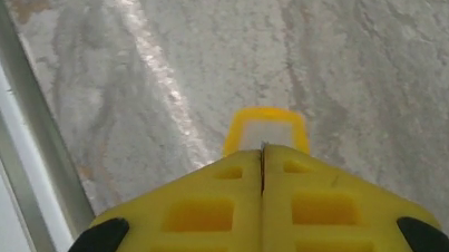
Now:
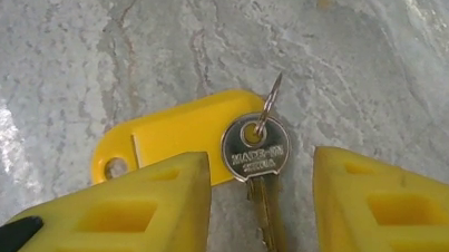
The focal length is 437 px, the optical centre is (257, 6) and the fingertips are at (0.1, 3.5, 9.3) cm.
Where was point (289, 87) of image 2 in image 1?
[427, 9]
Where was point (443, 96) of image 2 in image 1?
out of view
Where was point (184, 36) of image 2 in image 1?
out of view
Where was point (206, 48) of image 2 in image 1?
out of view
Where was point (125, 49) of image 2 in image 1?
out of view
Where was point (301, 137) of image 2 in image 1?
[435, 48]
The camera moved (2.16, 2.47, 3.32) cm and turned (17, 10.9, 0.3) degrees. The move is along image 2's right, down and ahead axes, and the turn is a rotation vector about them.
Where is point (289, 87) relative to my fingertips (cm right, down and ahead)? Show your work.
Same point in image 1: (427, 9)
Lens distortion: small
Without the rotation = (427, 9) rotated by (-17, -10.9, -0.3) degrees = (342, 139)
Disparity in x = 342 - 289 = 53 px
Pixels from centre = 342 - 257 = 85 px
Depth = (focal length × move right - pixels from centre × move ahead) / disparity = (437 × 2.16 - 85 × 3.32) / 53 = (943.92 - 282.2) / 53 = 661.72 / 53 = 12.5 cm
Right of the camera = (x - centre x) × depth / focal length = (289 - 257) × 12.5 / 437 = 0.9 cm
Down from the camera = (y - centre y) × depth / focal length = (87 - 6) × 12.5 / 437 = 2.3 cm
From the fingertips = (right, down, depth) - fingertips = (0.9, 2.3, 12.5) - (0.1, 3.5, 9.3) = (0.8, -1.2, 3.2) cm
Between the fingers? no
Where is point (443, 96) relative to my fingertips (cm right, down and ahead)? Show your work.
Same point in image 1: out of view, so can't triangulate
Depth by eye ≈ 12.1 cm
Right of the camera = (x - centre x) × depth / focal length = (443 - 257) × 12.1 / 437 = 5.2 cm
Down from the camera = (y - centre y) × depth / focal length = (96 - 6) × 12.1 / 437 = 2.5 cm
From the fingertips = (right, down, depth) - fingertips = (5.2, 2.5, 12.1) - (0.1, 3.5, 9.3) = (5.1, -1.0, 2.8) cm
Between the fingers? no
